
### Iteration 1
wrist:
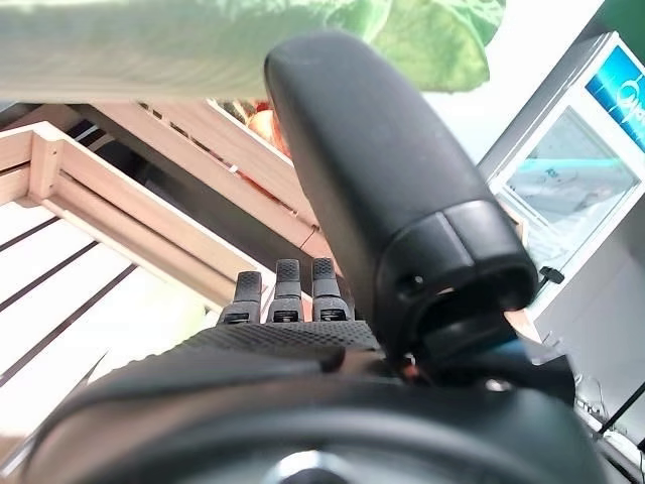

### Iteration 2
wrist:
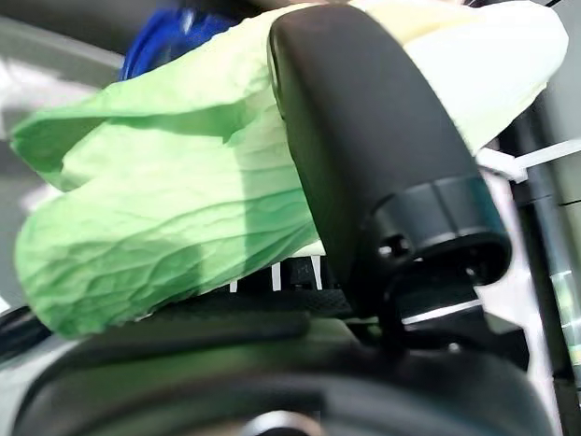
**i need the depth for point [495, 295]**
~110.4 cm.

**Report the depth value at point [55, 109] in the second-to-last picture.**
~45.5 cm.

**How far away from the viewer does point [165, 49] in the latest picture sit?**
~36.6 cm.

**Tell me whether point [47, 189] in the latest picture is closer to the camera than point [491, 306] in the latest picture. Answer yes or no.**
Yes.

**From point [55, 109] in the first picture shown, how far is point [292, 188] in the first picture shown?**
~37.8 cm.

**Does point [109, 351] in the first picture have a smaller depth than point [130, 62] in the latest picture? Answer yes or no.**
No.

